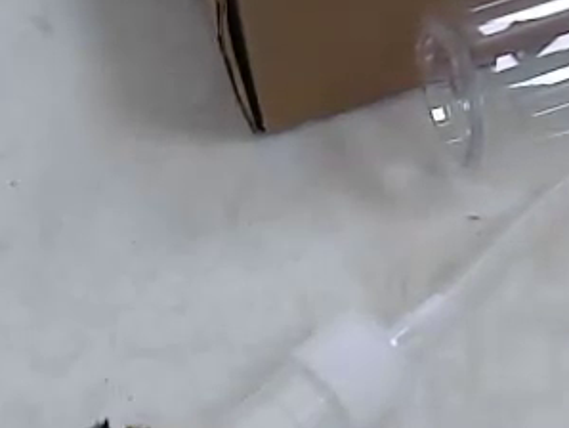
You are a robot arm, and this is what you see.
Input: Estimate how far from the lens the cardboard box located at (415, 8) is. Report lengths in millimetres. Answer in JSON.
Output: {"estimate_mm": 220}
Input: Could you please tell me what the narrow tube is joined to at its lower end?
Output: A whitish, cap-like piece
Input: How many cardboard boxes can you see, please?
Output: One
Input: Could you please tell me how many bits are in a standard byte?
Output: Eight bits
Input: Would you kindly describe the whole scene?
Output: A brown cardboard box and a clear, shiny cylindrical container sit near the top of a pale surface. Below them lies a whitish, cap-like piece with a thin tube extending from it. A few small dark specks are scattered about, and something dark just shows at the bottom edge.
